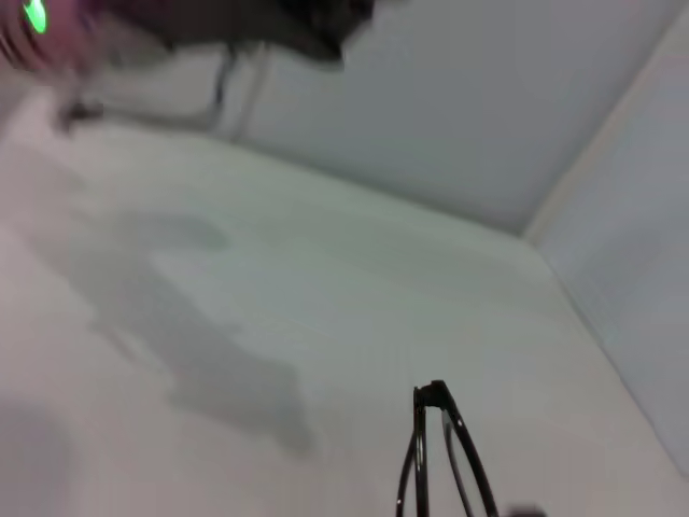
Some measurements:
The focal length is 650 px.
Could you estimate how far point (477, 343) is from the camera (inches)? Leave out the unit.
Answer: 23.6
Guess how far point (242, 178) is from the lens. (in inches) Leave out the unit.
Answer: 27.4
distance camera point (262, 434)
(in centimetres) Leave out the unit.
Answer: 40.3
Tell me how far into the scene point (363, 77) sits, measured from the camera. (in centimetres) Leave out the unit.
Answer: 72.7
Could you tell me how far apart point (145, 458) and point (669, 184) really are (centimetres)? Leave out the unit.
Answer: 51.5
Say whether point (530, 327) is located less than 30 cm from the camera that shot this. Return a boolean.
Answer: false
